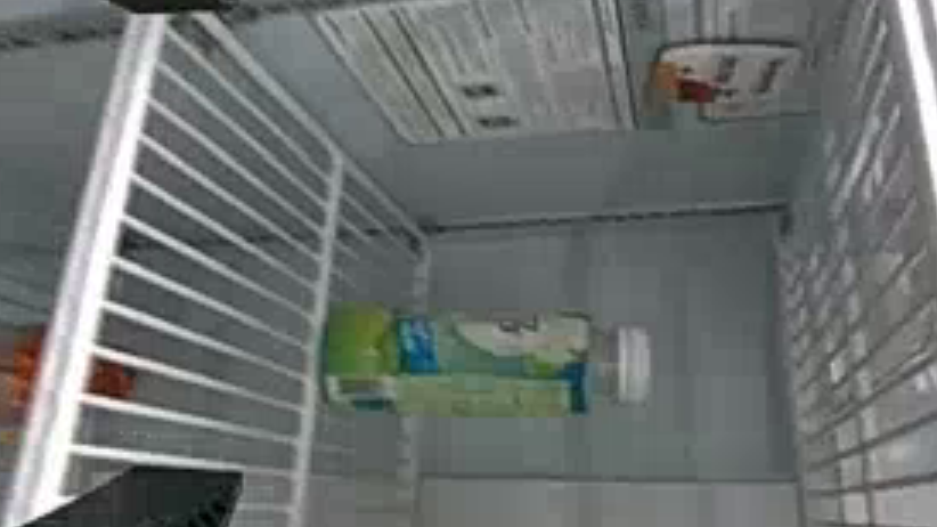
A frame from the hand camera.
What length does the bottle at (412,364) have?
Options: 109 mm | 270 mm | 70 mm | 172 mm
172 mm
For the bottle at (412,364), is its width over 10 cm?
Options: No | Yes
No
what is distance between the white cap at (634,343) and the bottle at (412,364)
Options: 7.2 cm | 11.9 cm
11.9 cm
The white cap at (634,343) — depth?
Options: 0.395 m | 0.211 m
0.395 m
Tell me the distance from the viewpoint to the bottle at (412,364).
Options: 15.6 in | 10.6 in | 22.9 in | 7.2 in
15.6 in
